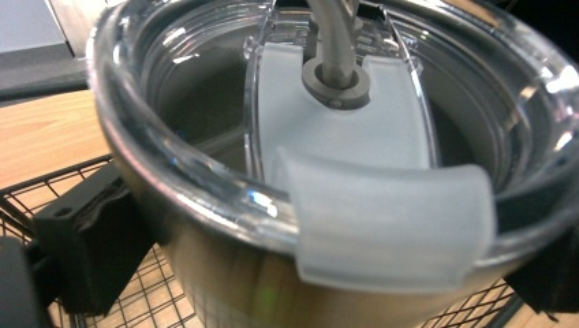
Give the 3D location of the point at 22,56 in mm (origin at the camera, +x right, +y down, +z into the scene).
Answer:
(-1175, -473, 1297)

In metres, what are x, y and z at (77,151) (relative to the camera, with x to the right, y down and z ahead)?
(-0.174, -0.011, 0.241)

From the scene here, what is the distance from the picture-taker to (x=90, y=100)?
282 millimetres

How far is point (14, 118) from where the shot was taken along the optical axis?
0.26 meters

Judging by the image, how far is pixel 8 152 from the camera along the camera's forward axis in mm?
233

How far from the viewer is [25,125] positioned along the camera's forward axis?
253mm

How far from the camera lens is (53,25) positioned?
1.28 metres

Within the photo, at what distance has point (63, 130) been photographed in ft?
0.83

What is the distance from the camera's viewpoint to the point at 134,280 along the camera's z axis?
178 mm

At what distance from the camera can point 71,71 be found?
4.183 ft

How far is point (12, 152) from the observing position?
233 mm
